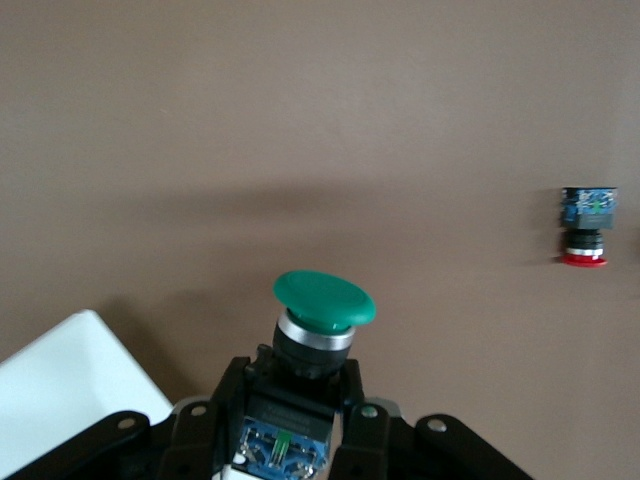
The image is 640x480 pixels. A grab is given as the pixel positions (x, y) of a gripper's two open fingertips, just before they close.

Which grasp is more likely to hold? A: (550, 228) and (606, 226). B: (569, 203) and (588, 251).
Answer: A

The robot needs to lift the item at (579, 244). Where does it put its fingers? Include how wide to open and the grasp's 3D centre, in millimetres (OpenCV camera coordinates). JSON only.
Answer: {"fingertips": [[539, 209], [612, 241]], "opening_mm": 87, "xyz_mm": [257, -16, 388]}

